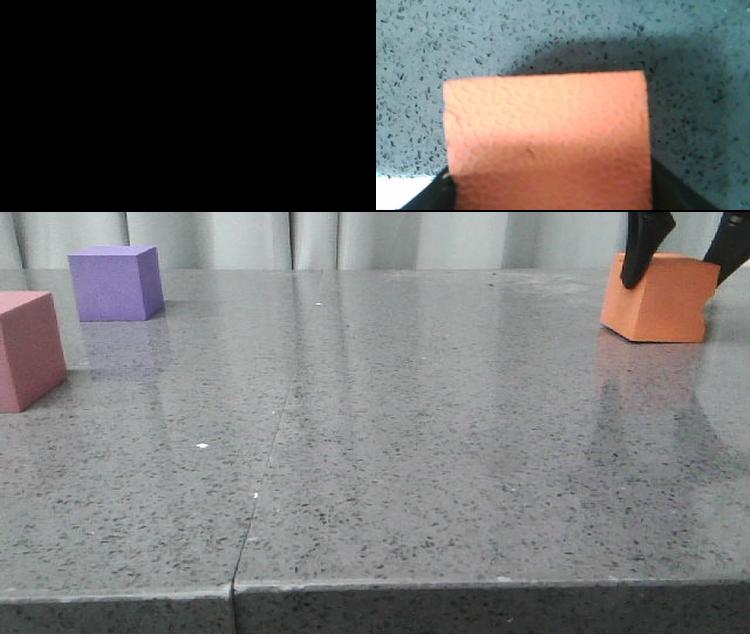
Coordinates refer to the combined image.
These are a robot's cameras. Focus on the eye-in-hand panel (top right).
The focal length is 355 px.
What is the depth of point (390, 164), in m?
0.17
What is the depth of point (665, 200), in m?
0.09
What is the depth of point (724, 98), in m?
0.16
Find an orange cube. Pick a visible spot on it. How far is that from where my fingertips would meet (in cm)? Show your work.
Where the fingertips would meet: at (559, 186), depth ~ 11.7 cm
Orange cube: at (547, 141), depth ~ 10.0 cm
Ahead = object depth - fingertip depth = 10.0 - 11.7 = -1.7 cm
Right of the fingertips ~ -0.4 cm
Down from the fingertips ~ -1.7 cm
Total distance = sqrt(ahead**2 + right**2 + down**2) = sqrt((-1.7)**2 + (-0.4)**2 + (-1.7)**2) = 2.4 cm
